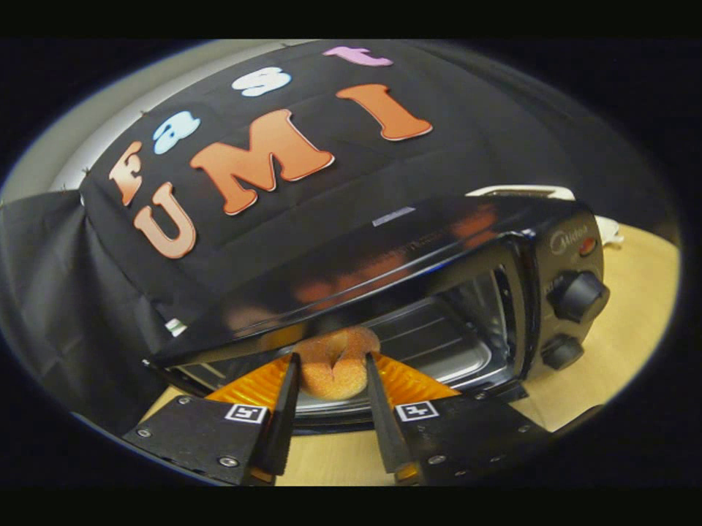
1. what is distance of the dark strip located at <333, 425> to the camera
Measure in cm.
about 16.7 centimeters
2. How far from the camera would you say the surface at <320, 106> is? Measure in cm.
about 52.1 centimeters
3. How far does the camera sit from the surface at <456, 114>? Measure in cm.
about 50.8 centimeters
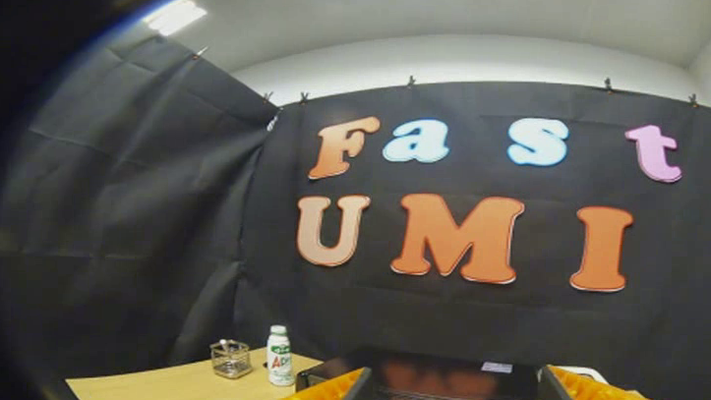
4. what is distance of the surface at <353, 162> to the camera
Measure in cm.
about 113.1 centimeters
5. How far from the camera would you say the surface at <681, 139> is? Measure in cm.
about 62.1 centimeters
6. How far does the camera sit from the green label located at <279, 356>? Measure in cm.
about 61.8 centimeters
